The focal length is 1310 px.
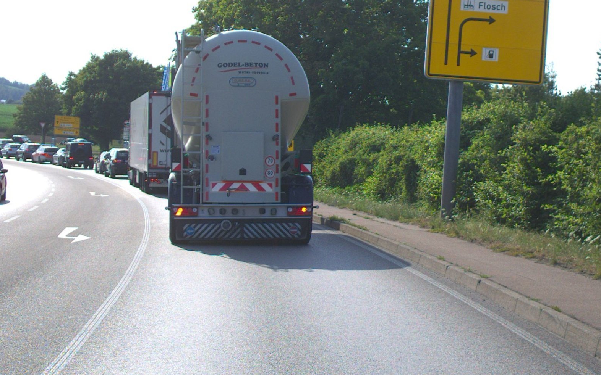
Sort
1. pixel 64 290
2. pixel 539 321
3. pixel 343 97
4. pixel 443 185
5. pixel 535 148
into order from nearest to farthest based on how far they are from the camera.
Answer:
1. pixel 539 321
2. pixel 64 290
3. pixel 535 148
4. pixel 443 185
5. pixel 343 97

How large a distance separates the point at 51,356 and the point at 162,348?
0.94m

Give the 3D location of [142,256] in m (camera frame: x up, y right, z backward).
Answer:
(-1.08, -2.47, -20.48)

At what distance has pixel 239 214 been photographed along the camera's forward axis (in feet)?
73.1

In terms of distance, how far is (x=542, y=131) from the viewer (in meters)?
22.6

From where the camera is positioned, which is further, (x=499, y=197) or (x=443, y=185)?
(x=443, y=185)

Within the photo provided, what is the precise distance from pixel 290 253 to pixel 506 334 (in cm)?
1015

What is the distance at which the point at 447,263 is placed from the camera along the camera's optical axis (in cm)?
1769

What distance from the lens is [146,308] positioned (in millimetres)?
13575

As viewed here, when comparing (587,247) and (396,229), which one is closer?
(587,247)

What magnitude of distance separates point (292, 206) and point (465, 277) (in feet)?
20.9

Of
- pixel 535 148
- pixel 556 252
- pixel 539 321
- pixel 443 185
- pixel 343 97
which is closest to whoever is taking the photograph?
pixel 539 321

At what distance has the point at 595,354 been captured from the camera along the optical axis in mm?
10373

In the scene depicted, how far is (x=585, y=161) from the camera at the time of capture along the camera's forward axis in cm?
2072

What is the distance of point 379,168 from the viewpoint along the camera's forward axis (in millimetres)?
40255

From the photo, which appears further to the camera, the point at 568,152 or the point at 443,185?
the point at 443,185

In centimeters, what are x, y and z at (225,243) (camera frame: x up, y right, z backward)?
(-100, -133, -2333)

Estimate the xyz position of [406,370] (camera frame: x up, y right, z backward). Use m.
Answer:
(-1.34, 0.78, -9.65)

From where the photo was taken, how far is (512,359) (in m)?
10.1

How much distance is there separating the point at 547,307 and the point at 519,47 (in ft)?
50.6

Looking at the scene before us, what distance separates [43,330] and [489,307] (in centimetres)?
481

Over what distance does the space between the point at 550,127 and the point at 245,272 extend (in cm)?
702

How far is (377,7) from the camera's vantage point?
59.1 m
